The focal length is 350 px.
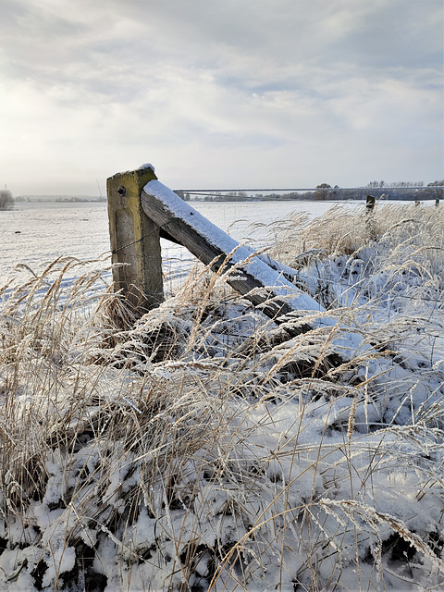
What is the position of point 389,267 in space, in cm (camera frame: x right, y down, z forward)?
(90, -15, 187)

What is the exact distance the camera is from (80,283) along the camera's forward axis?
1.75 m

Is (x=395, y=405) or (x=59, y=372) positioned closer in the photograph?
(x=59, y=372)

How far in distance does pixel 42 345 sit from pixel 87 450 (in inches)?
20.7

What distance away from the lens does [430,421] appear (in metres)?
1.34

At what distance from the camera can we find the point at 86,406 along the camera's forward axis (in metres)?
1.55

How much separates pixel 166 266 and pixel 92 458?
186cm

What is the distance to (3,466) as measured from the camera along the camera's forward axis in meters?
1.26

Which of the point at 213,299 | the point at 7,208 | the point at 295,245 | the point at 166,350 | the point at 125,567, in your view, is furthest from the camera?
the point at 7,208

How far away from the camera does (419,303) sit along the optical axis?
8.99ft

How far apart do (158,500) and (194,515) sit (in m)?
0.14

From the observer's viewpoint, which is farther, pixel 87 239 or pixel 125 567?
pixel 87 239

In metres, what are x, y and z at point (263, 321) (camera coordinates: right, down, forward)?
(0.26, 0.16, 2.19)

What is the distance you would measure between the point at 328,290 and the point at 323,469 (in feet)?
6.17

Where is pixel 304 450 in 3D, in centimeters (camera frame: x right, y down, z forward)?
(31, 57, 129)

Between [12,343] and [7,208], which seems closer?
[12,343]

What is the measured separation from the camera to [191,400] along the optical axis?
1.33 m

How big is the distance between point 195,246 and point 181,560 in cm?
155

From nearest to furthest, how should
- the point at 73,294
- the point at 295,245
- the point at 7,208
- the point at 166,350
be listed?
the point at 73,294 < the point at 166,350 < the point at 295,245 < the point at 7,208

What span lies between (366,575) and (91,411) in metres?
1.19

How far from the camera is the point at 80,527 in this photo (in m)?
1.19

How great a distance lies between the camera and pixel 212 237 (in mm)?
2133

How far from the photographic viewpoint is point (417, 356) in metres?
2.08
